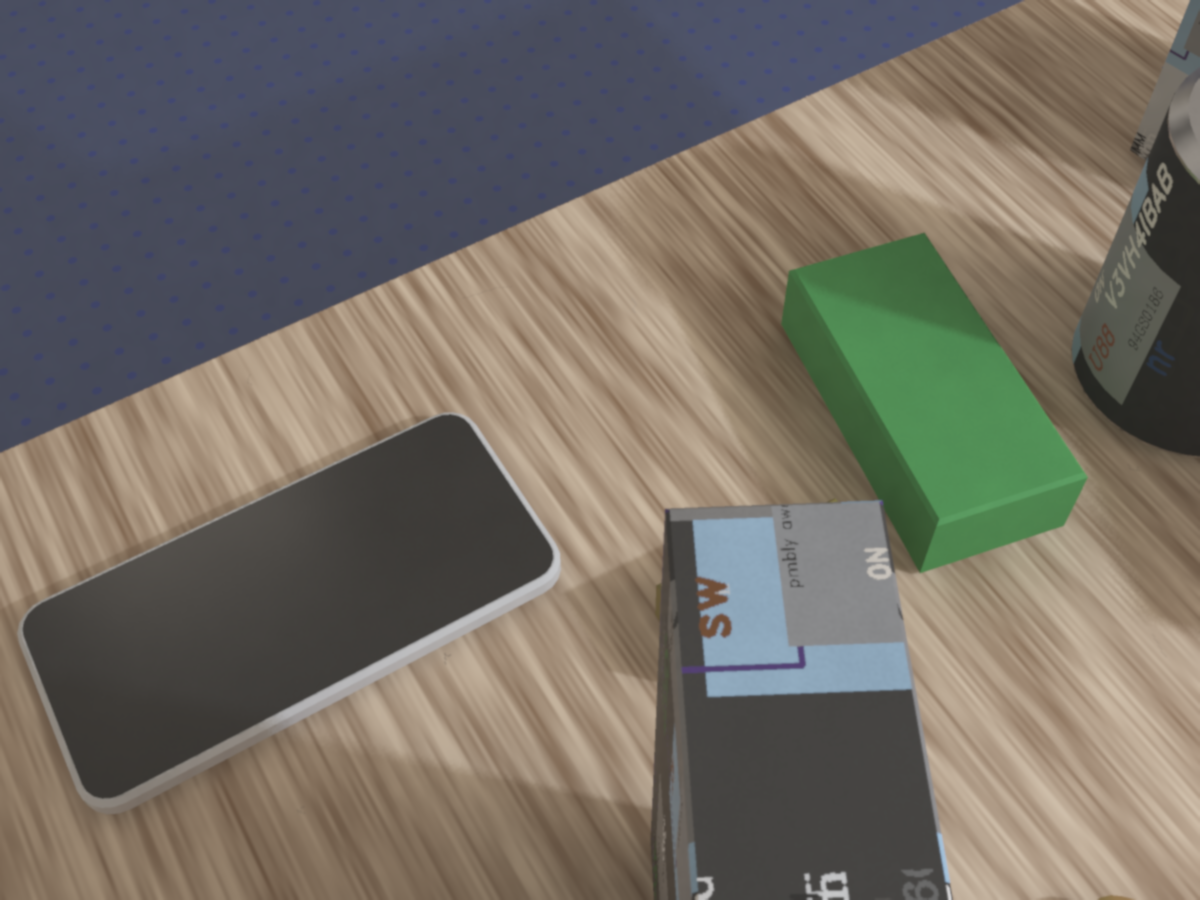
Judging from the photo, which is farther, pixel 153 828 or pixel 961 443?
pixel 961 443

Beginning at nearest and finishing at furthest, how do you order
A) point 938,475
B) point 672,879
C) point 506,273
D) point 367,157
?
point 672,879, point 938,475, point 506,273, point 367,157

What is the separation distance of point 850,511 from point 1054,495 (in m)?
0.198

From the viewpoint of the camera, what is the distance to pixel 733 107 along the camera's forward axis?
142.9 centimetres

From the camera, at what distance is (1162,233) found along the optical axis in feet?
1.287

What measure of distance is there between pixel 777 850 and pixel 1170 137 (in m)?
0.264

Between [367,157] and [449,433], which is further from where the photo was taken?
[367,157]

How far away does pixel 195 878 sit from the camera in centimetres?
37.5

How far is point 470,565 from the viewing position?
0.419m

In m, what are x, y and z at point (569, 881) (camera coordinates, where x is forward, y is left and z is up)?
(0.373, 0.008, -0.116)

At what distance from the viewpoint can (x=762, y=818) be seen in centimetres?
20.6

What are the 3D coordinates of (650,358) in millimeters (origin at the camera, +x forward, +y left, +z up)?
(474, -17, 31)

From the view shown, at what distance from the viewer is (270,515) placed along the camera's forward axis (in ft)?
1.412

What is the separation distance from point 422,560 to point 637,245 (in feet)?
0.499

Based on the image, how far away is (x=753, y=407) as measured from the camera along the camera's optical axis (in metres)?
0.461

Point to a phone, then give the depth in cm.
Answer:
[281,608], 41.2 cm

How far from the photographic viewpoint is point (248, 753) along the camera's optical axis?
0.395 metres

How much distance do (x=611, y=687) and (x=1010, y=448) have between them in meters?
0.139
